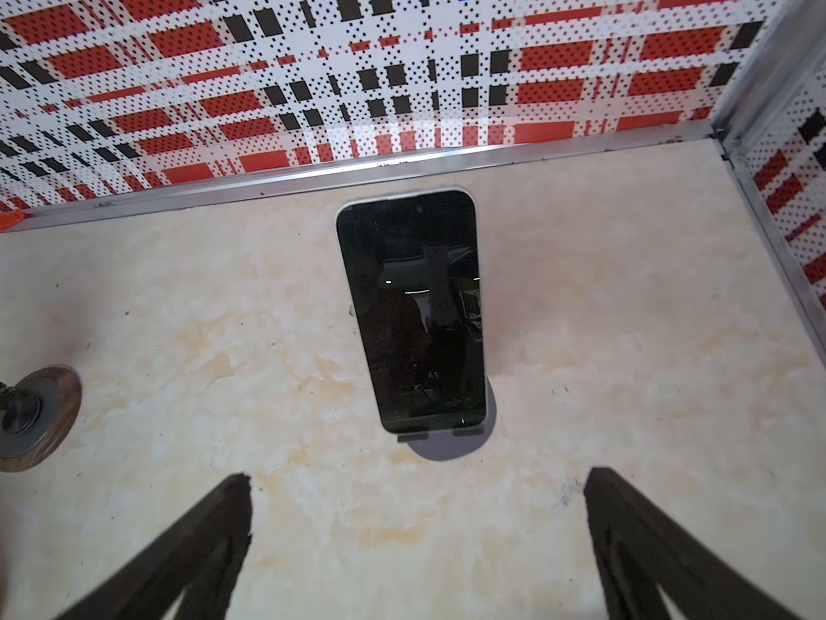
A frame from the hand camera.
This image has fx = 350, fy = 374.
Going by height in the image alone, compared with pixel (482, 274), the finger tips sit lower.
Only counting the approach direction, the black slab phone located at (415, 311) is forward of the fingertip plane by 109 millimeters.
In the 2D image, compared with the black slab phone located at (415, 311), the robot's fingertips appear lower.
